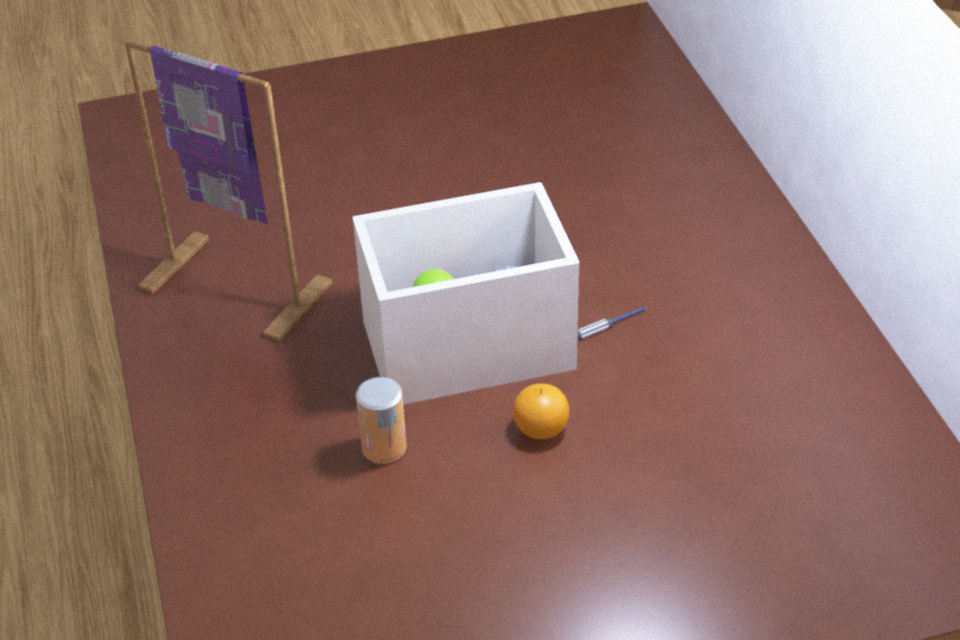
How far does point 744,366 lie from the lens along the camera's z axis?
7.967 ft

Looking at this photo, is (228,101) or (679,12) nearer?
(228,101)

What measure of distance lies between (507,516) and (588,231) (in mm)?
653

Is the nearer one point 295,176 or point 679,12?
point 295,176

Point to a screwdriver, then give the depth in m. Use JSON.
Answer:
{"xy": [601, 325], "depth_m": 2.486}

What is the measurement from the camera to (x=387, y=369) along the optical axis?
2.329 meters

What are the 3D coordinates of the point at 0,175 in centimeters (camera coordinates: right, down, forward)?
(-130.2, -39.2, 421.7)

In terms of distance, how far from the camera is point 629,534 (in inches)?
86.08

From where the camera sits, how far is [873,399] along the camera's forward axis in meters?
2.368

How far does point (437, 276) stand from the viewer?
2.385 meters

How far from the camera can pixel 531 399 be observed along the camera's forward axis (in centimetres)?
228.3

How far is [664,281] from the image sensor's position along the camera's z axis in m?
2.581

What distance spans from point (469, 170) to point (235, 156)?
57.0cm

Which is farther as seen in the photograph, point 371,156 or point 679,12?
point 679,12

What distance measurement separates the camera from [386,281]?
246.2cm

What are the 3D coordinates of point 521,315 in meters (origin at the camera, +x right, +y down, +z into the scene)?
(0.062, -0.007, 2.326)

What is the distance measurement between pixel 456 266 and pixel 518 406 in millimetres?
298

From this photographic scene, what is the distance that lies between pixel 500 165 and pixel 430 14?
205.5cm
